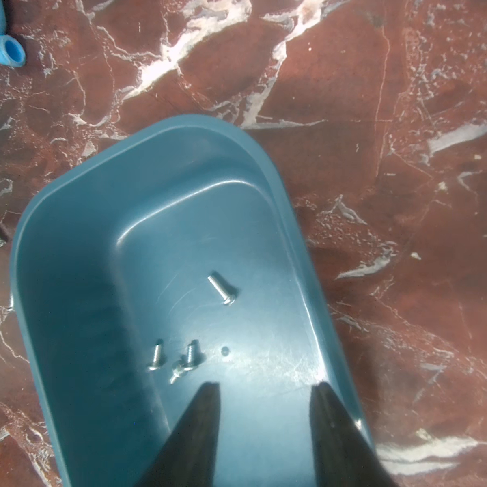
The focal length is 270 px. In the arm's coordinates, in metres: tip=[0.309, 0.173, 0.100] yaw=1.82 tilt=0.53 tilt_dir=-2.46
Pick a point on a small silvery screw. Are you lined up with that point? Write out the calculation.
Small silvery screw: pixel (227, 296)
Where the gripper would land: (296, 326)
Offset right in the image ~ -0.048 m
Offset up in the image ~ 0.015 m
Image right, in the arm's axes = (cos(yaw), sin(yaw)) = (cos(1.82), sin(1.82)) = (-0.247, 0.969)
Image up, in the arm's axes = (-sin(yaw), cos(yaw)) = (-0.969, -0.247)
Move = offset right * image right + offset up * image up = -0.048 * (-0.247, 0.969) + 0.015 * (-0.969, -0.247) = (-0.003, -0.050) m
Goal = tip + move = (0.309, 0.173) + (-0.003, -0.050) = (0.306, 0.123) m
Distance to move = sqrt((-0.003)**2 + (-0.050)**2) = 0.050 m
Lined up (within 0.02 m)? 0.050 >= 0.02, so no
